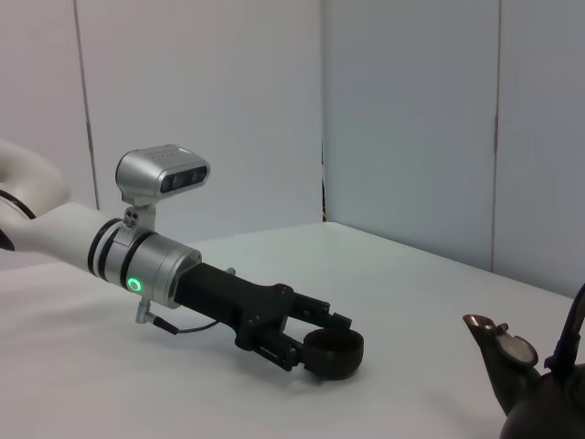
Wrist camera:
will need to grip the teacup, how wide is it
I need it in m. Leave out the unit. 0.050
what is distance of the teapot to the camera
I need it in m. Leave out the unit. 0.272
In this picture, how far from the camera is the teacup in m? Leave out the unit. 0.445
